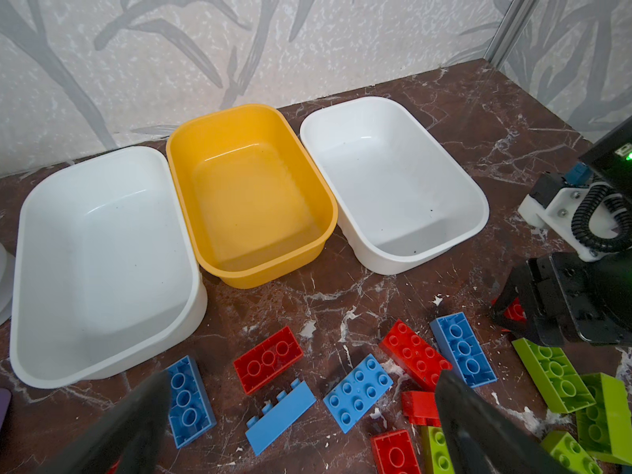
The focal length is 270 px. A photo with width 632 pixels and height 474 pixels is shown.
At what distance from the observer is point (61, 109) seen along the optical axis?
14.84 inches

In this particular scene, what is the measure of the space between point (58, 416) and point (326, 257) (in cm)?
31.4

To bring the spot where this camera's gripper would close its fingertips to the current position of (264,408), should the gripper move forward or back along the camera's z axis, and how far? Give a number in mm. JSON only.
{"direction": "forward", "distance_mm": 143}

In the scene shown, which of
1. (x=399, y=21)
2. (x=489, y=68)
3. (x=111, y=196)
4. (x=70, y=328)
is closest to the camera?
(x=70, y=328)

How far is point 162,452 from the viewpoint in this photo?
239 mm

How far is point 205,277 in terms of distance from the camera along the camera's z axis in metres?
0.323

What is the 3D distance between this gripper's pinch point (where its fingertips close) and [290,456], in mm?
204

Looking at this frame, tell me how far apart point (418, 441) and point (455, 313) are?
12.1cm

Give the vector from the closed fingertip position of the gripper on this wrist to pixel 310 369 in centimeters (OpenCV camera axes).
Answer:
(-0.1, 7.9, 18.6)

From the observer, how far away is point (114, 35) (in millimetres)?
343

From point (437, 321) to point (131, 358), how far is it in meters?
0.299

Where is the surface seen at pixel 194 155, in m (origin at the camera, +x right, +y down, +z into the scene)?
(-0.183, -0.114, 0.389)

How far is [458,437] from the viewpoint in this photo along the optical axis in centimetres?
8.5

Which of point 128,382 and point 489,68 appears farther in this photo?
point 489,68

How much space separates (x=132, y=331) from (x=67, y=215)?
0.177 meters

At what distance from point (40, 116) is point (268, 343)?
1.516 feet

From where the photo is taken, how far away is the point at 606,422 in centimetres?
24.7

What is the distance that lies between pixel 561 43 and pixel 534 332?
1.894 ft

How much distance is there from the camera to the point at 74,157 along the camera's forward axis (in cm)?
43.1

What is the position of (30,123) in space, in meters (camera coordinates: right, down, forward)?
(-0.428, -0.159, 0.374)

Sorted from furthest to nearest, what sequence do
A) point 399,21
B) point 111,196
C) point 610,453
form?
point 399,21
point 111,196
point 610,453

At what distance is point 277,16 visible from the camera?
1.334 feet

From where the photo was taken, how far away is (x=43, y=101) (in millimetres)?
362

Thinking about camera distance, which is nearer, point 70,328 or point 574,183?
point 574,183

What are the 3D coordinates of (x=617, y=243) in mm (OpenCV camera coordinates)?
(222, 4, 209)

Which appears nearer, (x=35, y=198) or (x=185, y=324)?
(x=185, y=324)

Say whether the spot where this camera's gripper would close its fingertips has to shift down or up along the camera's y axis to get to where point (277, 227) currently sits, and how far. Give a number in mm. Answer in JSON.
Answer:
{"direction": "up", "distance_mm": 63}
